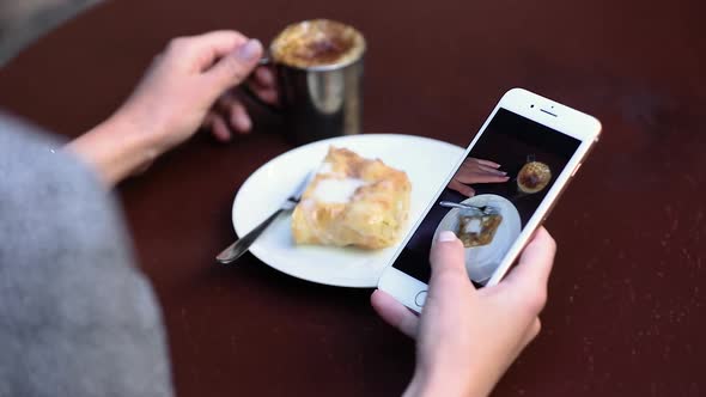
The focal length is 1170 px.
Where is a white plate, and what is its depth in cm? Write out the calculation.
Position in the image: (306, 160)
Opposite edges: (251, 246), (462, 151)
Size in pixels = sqrt((462 - 251)**2 + (246 - 151)**2) = 231 px
True size ~ 16.3 cm
Depth = focal length * true size / size in pixels = 1170 * 16.3 / 231 = 82.6 cm
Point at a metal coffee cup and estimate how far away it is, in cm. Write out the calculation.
Position in the image: (320, 79)
Opposite edges: (316, 19), (322, 138)
Size in pixels = sqrt((322 - 316)**2 + (138 - 19)**2) = 119 px
True size ~ 8.8 cm
Depth = focal length * true size / size in pixels = 1170 * 8.8 / 119 = 86.5 cm
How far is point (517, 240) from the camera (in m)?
0.704
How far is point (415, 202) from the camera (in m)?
0.818
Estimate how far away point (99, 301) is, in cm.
50.7
